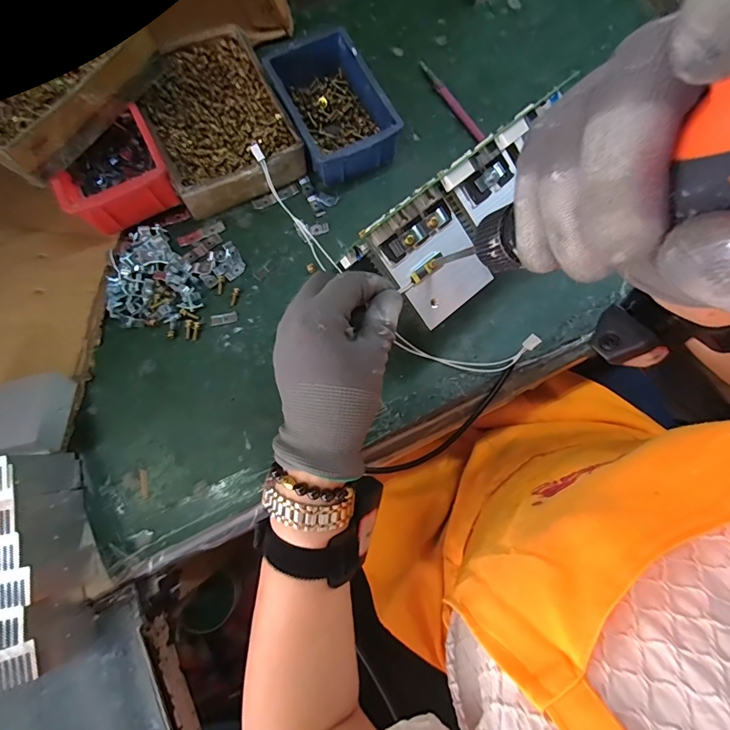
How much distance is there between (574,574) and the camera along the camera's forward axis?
0.641 ft

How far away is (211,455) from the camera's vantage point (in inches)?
15.01

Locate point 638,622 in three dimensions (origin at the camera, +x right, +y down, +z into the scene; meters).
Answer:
(0.115, 0.109, 0.175)

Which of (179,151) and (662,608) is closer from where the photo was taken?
(662,608)

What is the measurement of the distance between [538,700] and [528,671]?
0.01 metres

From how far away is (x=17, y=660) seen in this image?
29.2 centimetres

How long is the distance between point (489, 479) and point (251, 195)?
0.40 m

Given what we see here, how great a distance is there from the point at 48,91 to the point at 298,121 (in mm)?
224

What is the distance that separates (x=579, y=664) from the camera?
0.17 m

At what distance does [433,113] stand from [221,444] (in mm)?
423

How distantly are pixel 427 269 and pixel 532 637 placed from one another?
231 millimetres

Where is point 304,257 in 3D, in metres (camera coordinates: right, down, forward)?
(-0.063, -0.112, 0.430)

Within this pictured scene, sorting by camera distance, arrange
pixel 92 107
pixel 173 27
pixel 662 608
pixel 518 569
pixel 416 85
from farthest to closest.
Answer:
pixel 173 27, pixel 416 85, pixel 92 107, pixel 518 569, pixel 662 608

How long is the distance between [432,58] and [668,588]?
21.62 inches

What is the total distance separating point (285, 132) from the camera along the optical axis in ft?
1.39

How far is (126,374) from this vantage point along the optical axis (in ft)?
1.29

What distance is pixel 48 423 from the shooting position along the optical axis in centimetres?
34.9

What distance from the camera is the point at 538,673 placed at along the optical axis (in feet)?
0.60

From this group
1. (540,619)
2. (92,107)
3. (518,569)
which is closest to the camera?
(540,619)

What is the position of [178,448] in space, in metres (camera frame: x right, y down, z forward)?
(-0.172, 0.077, 0.382)

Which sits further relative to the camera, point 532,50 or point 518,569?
point 532,50

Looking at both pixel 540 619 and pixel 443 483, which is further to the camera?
pixel 443 483

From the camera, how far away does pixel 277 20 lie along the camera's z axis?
0.47 m
